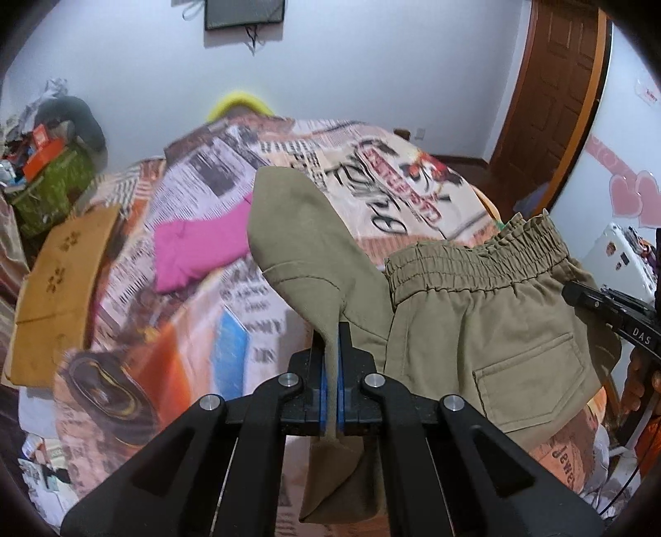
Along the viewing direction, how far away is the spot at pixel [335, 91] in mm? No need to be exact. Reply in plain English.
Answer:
The camera is 1248mm from the spot at pixel [335, 91].
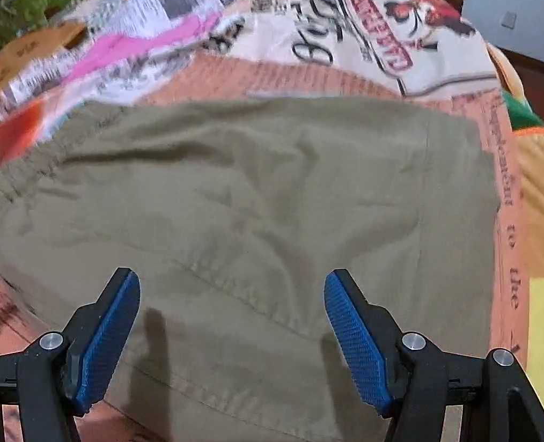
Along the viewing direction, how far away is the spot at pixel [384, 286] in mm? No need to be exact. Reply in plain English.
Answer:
The camera is 190mm from the spot at pixel [384, 286].
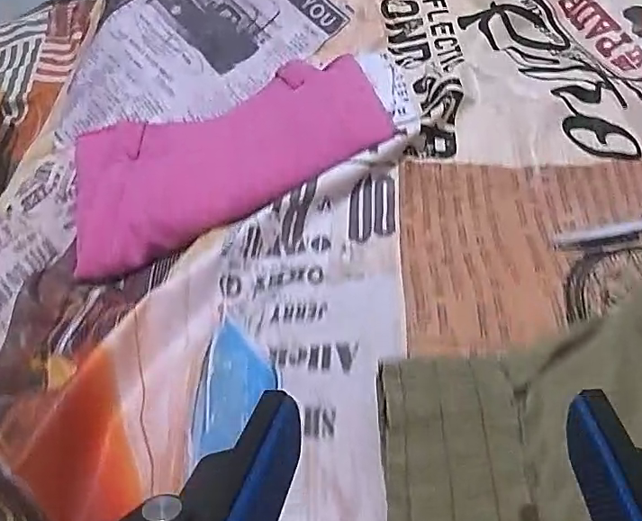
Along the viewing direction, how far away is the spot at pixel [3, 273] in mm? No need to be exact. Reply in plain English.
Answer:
The camera is 337mm from the spot at pixel [3, 273].
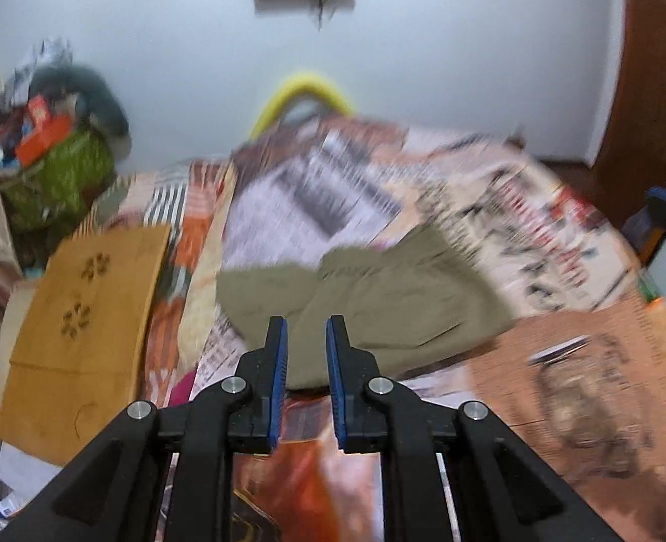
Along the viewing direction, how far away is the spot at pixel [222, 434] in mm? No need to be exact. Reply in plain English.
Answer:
The camera is 61mm from the spot at pixel [222, 434].
